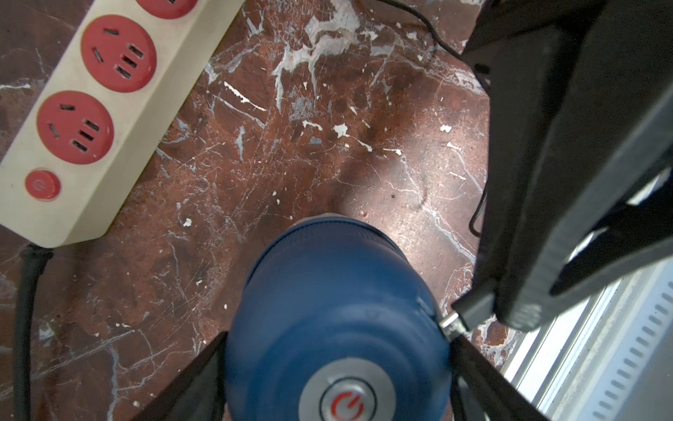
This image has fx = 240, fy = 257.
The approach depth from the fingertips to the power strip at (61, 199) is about 59 mm.
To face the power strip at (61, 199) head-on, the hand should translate 154 mm to the left and 33 mm up.
